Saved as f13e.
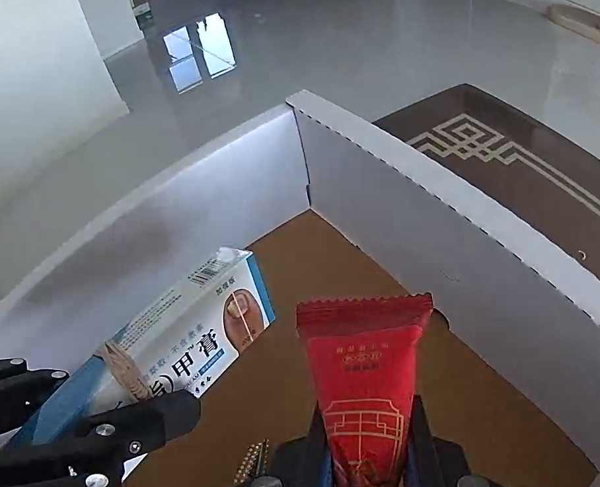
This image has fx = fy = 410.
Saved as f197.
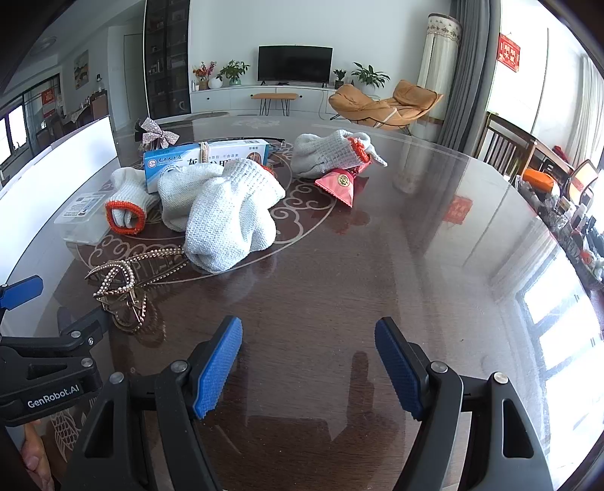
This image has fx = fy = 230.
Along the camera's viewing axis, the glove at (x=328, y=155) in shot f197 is 22.4 cm out.
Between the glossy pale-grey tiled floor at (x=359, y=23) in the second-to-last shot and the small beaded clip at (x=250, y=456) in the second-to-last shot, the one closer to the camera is the small beaded clip.
